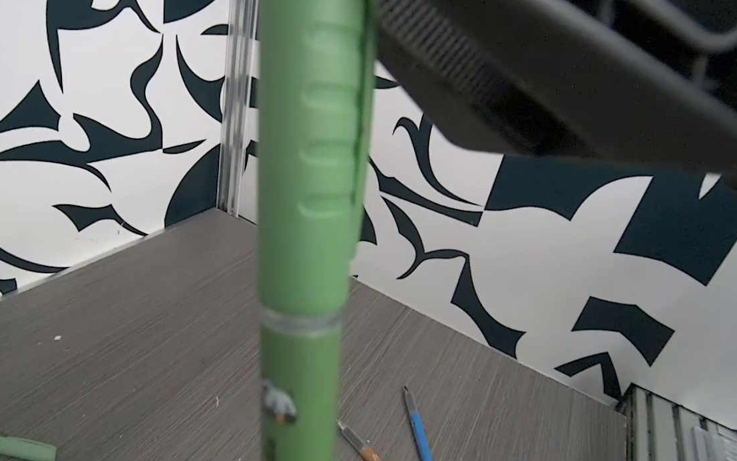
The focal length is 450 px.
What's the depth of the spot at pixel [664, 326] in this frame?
About 64.7 cm
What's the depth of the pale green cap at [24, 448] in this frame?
About 34.9 cm
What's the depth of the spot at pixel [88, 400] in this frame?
About 42.1 cm
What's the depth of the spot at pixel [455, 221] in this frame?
About 71.8 cm
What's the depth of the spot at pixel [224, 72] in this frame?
About 78.9 cm
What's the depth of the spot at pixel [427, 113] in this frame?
About 9.6 cm
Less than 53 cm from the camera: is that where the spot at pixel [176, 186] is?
No
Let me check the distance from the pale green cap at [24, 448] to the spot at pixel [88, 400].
About 7.5 cm
